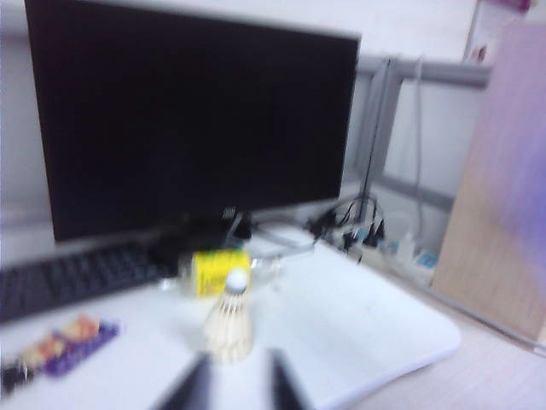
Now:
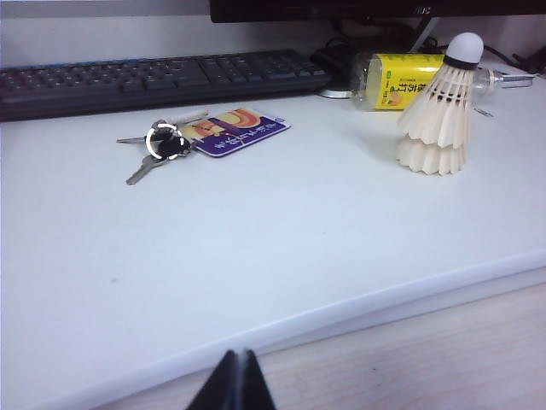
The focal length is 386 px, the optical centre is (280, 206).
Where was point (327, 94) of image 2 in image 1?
[160, 282]
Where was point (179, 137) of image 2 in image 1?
[24, 368]
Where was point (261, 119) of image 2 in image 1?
[100, 325]
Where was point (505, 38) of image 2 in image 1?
[301, 207]
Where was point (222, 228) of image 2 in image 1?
out of view
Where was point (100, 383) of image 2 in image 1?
out of view
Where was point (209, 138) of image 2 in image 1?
[51, 360]
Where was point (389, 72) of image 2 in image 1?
[202, 273]
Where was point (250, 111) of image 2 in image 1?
[91, 316]
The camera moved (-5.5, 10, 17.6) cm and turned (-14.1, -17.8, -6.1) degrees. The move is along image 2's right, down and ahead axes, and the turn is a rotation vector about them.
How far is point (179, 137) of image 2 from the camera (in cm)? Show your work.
In image 1: (24, 368)
Lens distortion: small
Corrected for the turn = (24, 368) rotated by (14.1, 17.8, 6.1) degrees = (172, 234)
Shift in y = 234 − 137 = 97 px
Pixels from centre = 234 − 206 = 28 px
Depth = (focal length × move down − pixels from centre × move ahead) ÷ shift = (386 × 10 − 28 × 17.6) ÷ 97 = (3860 − 492.8) ÷ 97 = 3367.2 ÷ 97 = 34.7 cm
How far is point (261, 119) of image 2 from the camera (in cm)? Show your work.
In image 1: (100, 325)
Lens distortion: small
Corrected for the turn = (100, 325) rotated by (14.1, 17.8, 6.1) degrees = (230, 209)
Shift in y = 209 − 119 = 90 px
Pixels from centre = 209 − 206 = 3 px
Depth = (focal length × move down − pixels from centre × move ahead) ÷ shift = (386 × 10 − 3 × 17.6) ÷ 90 = (3860 − 52.8) ÷ 90 = 3807.2 ÷ 90 = 42.3 cm
